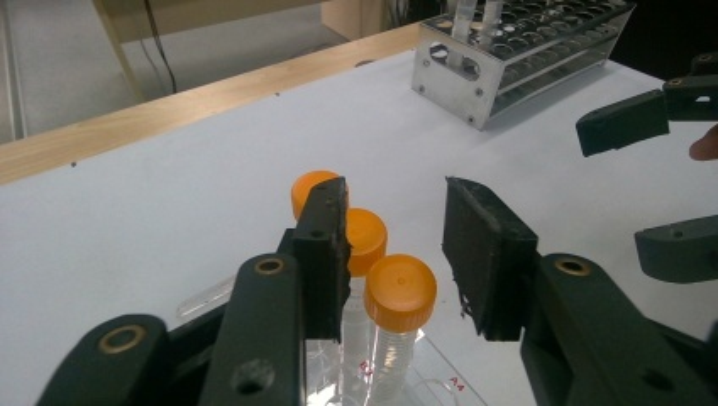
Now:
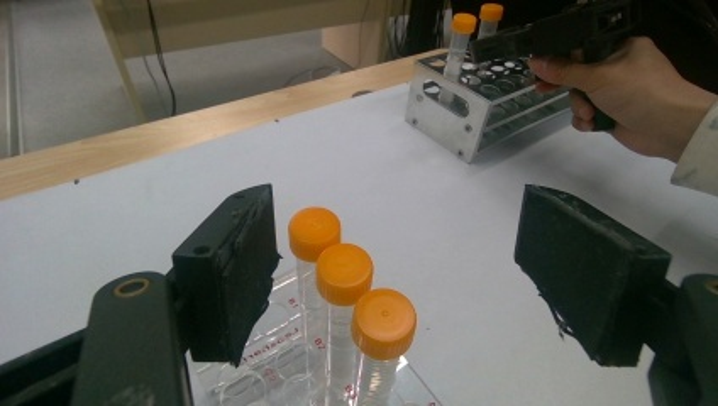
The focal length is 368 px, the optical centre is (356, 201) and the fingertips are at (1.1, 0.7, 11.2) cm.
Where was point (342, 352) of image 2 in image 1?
[355, 327]
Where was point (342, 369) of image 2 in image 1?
[356, 345]
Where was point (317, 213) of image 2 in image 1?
[321, 176]
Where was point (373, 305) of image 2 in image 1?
[388, 272]
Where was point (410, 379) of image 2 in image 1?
[429, 353]
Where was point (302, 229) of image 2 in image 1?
[304, 192]
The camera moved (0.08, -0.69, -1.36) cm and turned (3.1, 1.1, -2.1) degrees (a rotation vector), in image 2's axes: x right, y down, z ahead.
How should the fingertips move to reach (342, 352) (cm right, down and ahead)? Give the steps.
Match in image 1: (355, 327)
Lens distortion: small
Without the rotation = (355, 327) rotated by (-3.1, -1.1, 2.1) degrees = (343, 349)
Disparity in y = 349 - 352 = -3 px, too small to triangulate
Estimated depth ≈ 15.9 cm
Right of the camera = (x - centre x) × depth / focal length = (342 - 356) × 15.9 / 368 = -0.6 cm
Down from the camera = (y - centre y) × depth / focal length = (352 - 201) × 15.9 / 368 = 6.5 cm
Offset = (right, down, depth) - fingertips = (-0.6, 6.5, 15.9) - (1.1, 0.7, 11.2) = (-1.7, 5.8, 4.7) cm
Between the fingers? no
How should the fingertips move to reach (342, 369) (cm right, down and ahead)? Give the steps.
Match in image 1: (356, 345)
Lens distortion: small
Without the rotation = (356, 345) rotated by (-3.1, -1.1, 2.1) degrees = (343, 368)
Disparity in x = 343 - 342 = 1 px, too small to triangulate
Estimated depth ≈ 15.5 cm
Right of the camera = (x - centre x) × depth / focal length = (342 - 356) × 15.5 / 368 = -0.6 cm
Down from the camera = (y - centre y) × depth / focal length = (369 - 201) × 15.5 / 368 = 7.1 cm
Offset = (right, down, depth) - fingertips = (-0.6, 7.1, 15.5) - (1.1, 0.7, 11.2) = (-1.7, 6.4, 4.3) cm
Between the fingers? no
